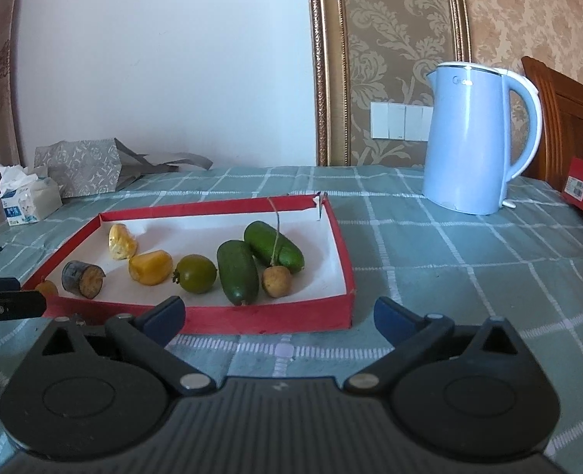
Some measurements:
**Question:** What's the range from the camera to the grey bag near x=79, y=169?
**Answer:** About 505 mm

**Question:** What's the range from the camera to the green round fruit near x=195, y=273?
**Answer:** About 235 mm

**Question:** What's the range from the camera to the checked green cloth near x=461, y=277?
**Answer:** About 252 mm

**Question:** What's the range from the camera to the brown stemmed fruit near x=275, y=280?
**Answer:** About 229 mm

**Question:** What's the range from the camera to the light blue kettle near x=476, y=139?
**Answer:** About 350 mm

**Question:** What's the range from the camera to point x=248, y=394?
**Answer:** About 53 mm

